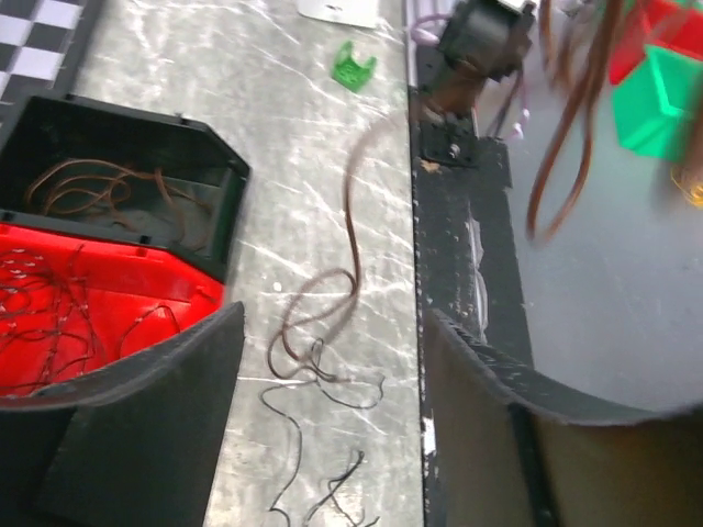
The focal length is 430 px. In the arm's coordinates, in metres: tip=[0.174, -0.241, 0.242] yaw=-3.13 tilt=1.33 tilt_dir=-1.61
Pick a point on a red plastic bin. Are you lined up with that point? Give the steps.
Red plastic bin: at (86, 302)
Spot straight below the gripper: (287, 406)
Error right in the image ≈ -0.169 m
Error up in the image ≈ 0.073 m
Image right, in the arm's axes = (cos(yaw), sin(yaw)) = (cos(-3.13), sin(-3.13)) = (-1.000, -0.012)
Image up, in the arm's axes = (-sin(yaw), cos(yaw)) = (0.012, -1.000)
Move = error right × image right + error up × image up = -0.169 × (-1.000, -0.012) + 0.073 × (0.012, -1.000) = (0.170, -0.071) m
Goal = tip + move = (0.174, -0.241) + (0.170, -0.071) = (0.344, -0.312) m
Distance to move = √(0.170² + (-0.071)²) = 0.184 m
Lined up (within 0.02 m)? 0.184 ≥ 0.02, so no
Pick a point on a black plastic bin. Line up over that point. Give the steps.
Black plastic bin: at (49, 129)
Spot straight below the gripper: (287, 406)
Error right in the image ≈ -0.217 m
Error up in the image ≈ 0.208 m
Image right, in the arm's axes = (cos(yaw), sin(yaw)) = (cos(-3.13), sin(-3.13)) = (-1.000, -0.012)
Image up, in the arm's axes = (-sin(yaw), cos(yaw)) = (0.012, -1.000)
Move = error right × image right + error up × image up = -0.217 × (-1.000, -0.012) + 0.208 × (0.012, -1.000) = (0.219, -0.205) m
Goal = tip + move = (0.174, -0.241) + (0.219, -0.205) = (0.393, -0.446) m
Distance to move = √(0.219² + (-0.205)²) = 0.300 m
Already lined up (within 0.02 m)? 0.300 ≥ 0.02, so no
